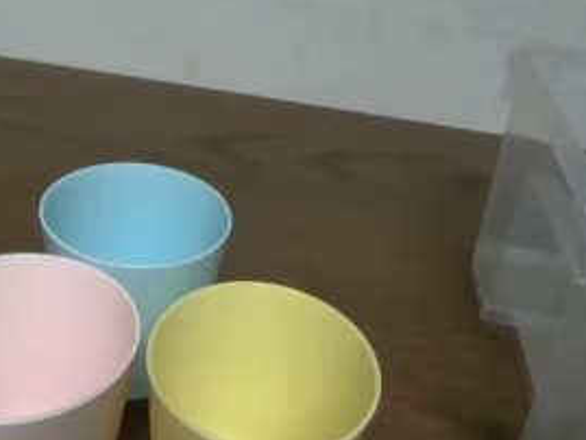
- Estimate how far from the lens pixel (x=42, y=166) is. Answer in a sentence.
- The range from the camera to pixel (x=42, y=166) is 18.1 in.
- Pixel (x=303, y=83) or pixel (x=460, y=336), farther from camera? Answer in a sentence.
- Of the pair pixel (x=303, y=83) and pixel (x=460, y=336), the one farther out is pixel (x=303, y=83).
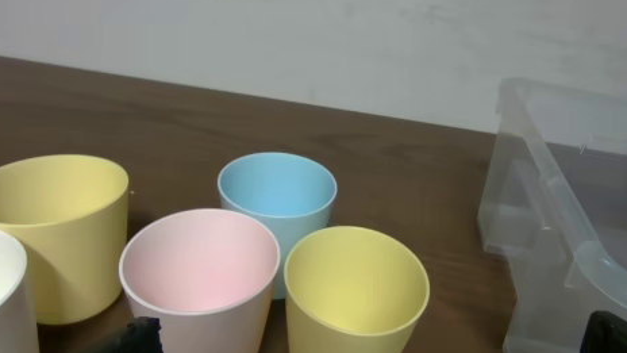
- Estimate how far from the lens pixel (x=299, y=264) is. Answer in a sentence.
- The range from the camera to pixel (x=299, y=264) is 9.6 in.
- Pixel (x=127, y=49) or pixel (x=356, y=148), farther from camera? Answer in a sentence.
- Of the pair pixel (x=127, y=49) and pixel (x=356, y=148), the one farther out is pixel (x=127, y=49).
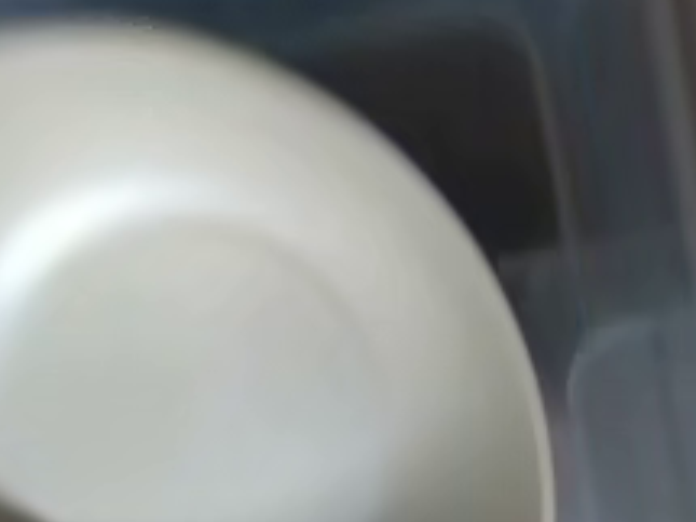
- Estimate how far from the lens pixel (x=597, y=238) is. Answer in a sentence.
- The range from the camera to pixel (x=597, y=238) is 10.7 in.
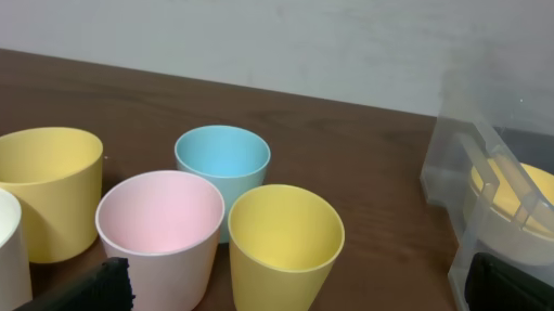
- Estimate how far from the lens pixel (x=52, y=310) is. Answer in a sentence.
- The range from the camera to pixel (x=52, y=310) is 2.7 in.
